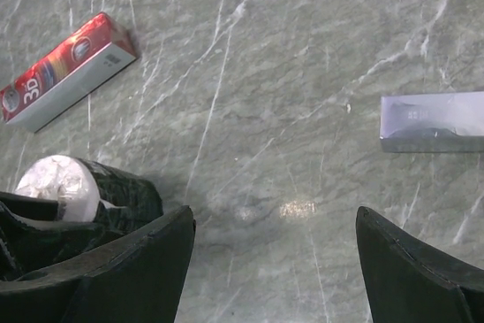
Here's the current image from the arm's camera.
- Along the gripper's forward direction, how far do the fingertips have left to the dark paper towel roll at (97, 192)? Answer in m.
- 0.089 m ahead.
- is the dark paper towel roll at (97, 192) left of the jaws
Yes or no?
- Yes
